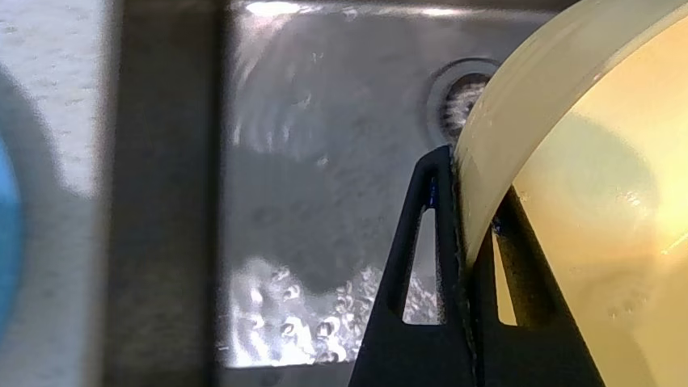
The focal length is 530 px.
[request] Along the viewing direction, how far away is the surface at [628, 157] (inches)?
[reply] approximately 5.9 inches
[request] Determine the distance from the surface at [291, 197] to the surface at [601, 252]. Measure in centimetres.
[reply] approximately 31.4 centimetres
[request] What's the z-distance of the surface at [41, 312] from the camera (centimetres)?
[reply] approximately 23.7 centimetres
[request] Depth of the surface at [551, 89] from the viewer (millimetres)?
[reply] approximately 89 millimetres
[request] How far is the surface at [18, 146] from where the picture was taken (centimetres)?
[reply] approximately 24.4 centimetres
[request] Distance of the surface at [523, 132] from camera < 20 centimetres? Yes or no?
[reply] yes
